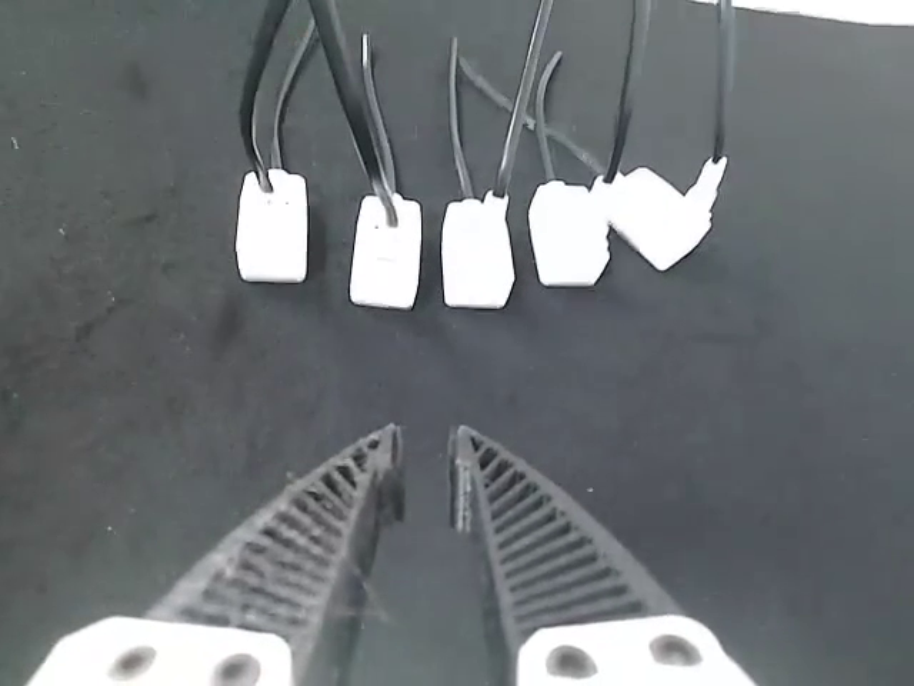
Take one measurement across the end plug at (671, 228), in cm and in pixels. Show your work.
Actual size ≈ 4.3 cm
Edges: (665, 180), (676, 264)
Size in the image = sqrt((676 - 665)^2 + (264 - 180)^2) = 85 px
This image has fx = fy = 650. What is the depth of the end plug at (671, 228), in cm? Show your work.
Distance = focal length * actual size / size in the image = 650 * 4.3 / 85 = 32.9 cm
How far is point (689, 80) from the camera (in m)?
0.38
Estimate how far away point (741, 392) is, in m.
0.29
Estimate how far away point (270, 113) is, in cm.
32.3
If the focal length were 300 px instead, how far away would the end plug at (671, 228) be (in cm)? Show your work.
Distance = focal length * actual size / size in the image = 300 * 4.3 / 85 = 15.2 cm
